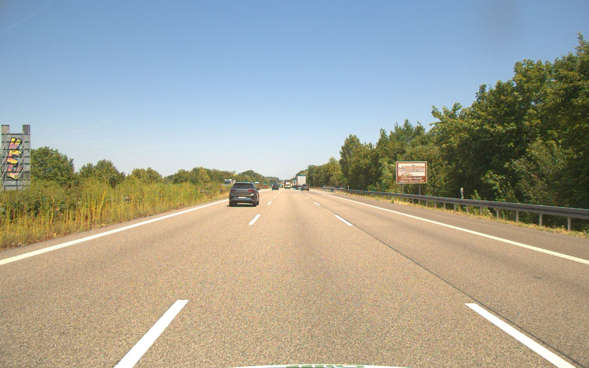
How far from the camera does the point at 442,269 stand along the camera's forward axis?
8.96m

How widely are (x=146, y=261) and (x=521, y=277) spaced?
266 inches

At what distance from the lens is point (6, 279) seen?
781cm

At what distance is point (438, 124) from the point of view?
41.3 metres

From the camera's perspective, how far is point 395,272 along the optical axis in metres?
8.64

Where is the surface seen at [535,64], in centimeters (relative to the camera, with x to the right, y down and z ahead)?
(1611, -757, 3378)

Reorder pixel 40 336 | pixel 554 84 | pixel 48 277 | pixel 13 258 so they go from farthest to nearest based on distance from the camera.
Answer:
pixel 554 84, pixel 13 258, pixel 48 277, pixel 40 336

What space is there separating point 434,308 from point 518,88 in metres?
28.6

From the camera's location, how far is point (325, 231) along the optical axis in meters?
15.9

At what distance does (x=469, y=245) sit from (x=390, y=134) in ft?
219

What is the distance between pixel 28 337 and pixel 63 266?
4265 millimetres

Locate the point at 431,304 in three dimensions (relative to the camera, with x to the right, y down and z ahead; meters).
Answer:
(1.68, 1.50, 6.30)

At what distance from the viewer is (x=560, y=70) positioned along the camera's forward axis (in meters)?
21.9

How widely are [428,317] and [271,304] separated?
1916mm

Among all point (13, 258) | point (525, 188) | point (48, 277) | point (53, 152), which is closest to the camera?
point (48, 277)

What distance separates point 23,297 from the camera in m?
6.40

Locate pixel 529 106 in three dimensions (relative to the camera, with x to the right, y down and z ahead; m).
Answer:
(14.41, -4.44, 30.97)

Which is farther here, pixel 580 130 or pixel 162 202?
pixel 162 202

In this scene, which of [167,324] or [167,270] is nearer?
[167,324]

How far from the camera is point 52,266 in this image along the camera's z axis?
882cm

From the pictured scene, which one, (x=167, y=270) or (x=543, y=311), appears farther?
(x=167, y=270)

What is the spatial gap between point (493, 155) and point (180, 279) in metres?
31.4

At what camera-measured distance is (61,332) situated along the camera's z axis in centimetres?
496
